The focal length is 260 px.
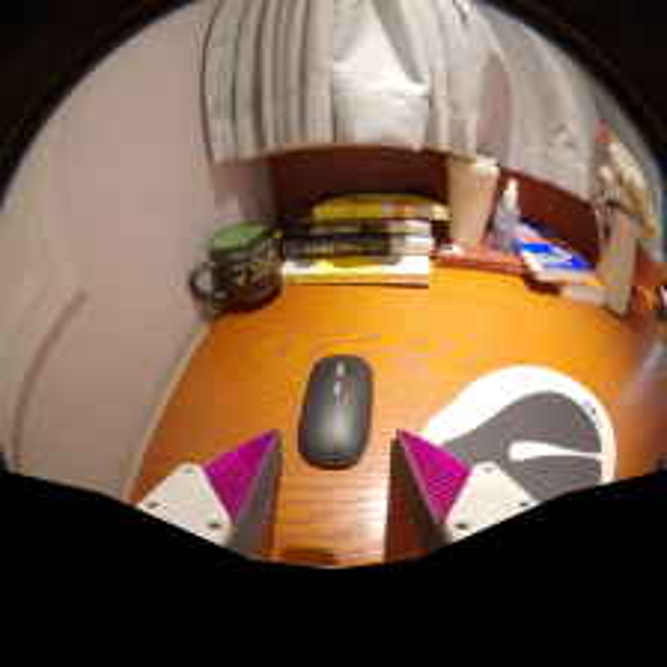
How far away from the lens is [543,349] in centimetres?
24.5

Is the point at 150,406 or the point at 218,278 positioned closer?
the point at 150,406

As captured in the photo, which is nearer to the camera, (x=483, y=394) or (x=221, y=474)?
(x=221, y=474)

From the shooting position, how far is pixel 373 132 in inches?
8.39

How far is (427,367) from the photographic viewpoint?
0.251m

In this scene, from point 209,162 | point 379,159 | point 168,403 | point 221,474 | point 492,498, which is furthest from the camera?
point 379,159

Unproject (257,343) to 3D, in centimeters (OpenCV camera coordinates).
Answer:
(-9.0, 1.3, 29.8)

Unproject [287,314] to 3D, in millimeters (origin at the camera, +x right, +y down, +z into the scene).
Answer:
(-60, -24, 332)

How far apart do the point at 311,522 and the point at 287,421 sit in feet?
0.311

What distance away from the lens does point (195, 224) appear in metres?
0.277

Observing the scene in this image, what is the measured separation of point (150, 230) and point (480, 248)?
483 millimetres

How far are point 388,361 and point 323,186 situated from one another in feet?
1.303

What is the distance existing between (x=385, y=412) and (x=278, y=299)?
0.219 meters

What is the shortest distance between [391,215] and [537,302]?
10.51 inches

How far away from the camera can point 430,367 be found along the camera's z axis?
251 millimetres

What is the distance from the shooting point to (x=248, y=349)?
0.957 feet

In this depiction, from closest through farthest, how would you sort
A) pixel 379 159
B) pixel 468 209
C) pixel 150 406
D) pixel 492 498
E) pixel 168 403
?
pixel 492 498 < pixel 150 406 < pixel 168 403 < pixel 468 209 < pixel 379 159

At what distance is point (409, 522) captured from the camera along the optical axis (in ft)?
0.483

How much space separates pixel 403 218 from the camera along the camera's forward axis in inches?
13.86

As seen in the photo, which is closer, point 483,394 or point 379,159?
point 483,394

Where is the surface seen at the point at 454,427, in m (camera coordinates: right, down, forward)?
(0.104, 0.082, 0.198)

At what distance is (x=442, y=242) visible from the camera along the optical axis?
15.81 inches

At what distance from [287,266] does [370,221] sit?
0.141 m
